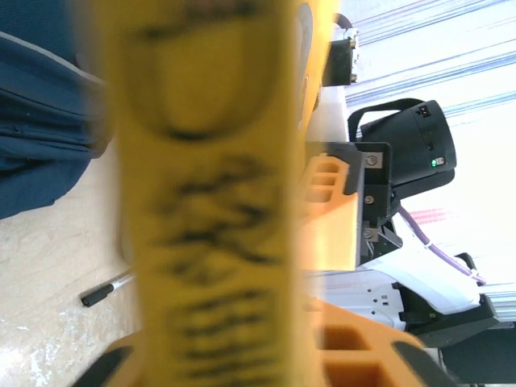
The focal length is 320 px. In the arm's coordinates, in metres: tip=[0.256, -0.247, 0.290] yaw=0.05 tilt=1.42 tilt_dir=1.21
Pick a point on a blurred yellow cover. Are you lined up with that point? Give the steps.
Blurred yellow cover: at (210, 201)
Where the gripper would land, going straight down: left of the picture
Offset right in the picture ≈ -0.059 m (measured in the arm's xy plane; from this camera angle, the point appears right of the landing spot)
Offset up in the picture ≈ -0.007 m
Picture right, in the arm's axes = (cos(yaw), sin(yaw)) = (cos(0.05), sin(0.05)) = (0.999, 0.050)
Picture up, in the arm's axes = (-sin(yaw), cos(yaw)) = (-0.050, 0.999)
Move = offset right × picture right + offset up × picture up = -0.059 × (0.999, 0.050) + (-0.007) × (-0.050, 0.999) = (-0.059, -0.010) m
Goal = tip + move = (0.256, -0.247) + (-0.059, -0.010) = (0.197, -0.257) m
Length of the move = √((-0.059)² + (-0.010)²) = 0.060 m
Lined up (within 0.02 m)? 0.060 ≥ 0.02, so no
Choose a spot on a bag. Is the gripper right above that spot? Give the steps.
Bag: at (40, 121)
Where the gripper would land, going straight down: left of the picture
Offset right in the picture ≈ 0.005 m
Offset up in the picture ≈ 0.185 m
Picture right, in the arm's axes = (cos(yaw), sin(yaw)) = (cos(0.05), sin(0.05)) = (0.999, 0.050)
Picture up, in the arm's axes = (-sin(yaw), cos(yaw)) = (-0.050, 0.999)
Move = offset right × picture right + offset up × picture up = 0.005 × (0.999, 0.050) + 0.185 × (-0.050, 0.999) = (-0.004, 0.185) m
Goal = tip + move = (0.256, -0.247) + (-0.004, 0.185) = (0.252, -0.062) m
Length of the move = √((-0.004)² + 0.185²) = 0.185 m
Lined up (within 0.02 m)? 0.185 ≥ 0.02, so no
